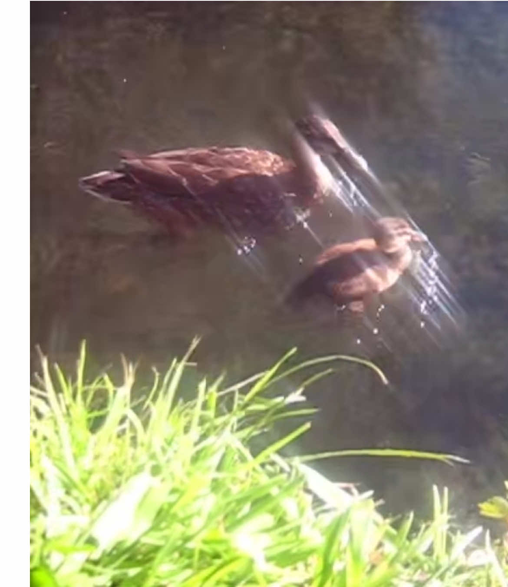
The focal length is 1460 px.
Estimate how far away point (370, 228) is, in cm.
237.6
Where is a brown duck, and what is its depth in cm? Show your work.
Pixel: (227, 183)
Edges: (88, 192), (349, 159)
Apparent span = √((349 - 88)² + (192 - 159)²) = 263 px
Physical span ≈ 43.0 cm
Distance = focal length × physical span / apparent span = 1460 × 43.0 / 263 = 238.7 cm
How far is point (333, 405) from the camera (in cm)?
235.1
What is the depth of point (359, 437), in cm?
234.8
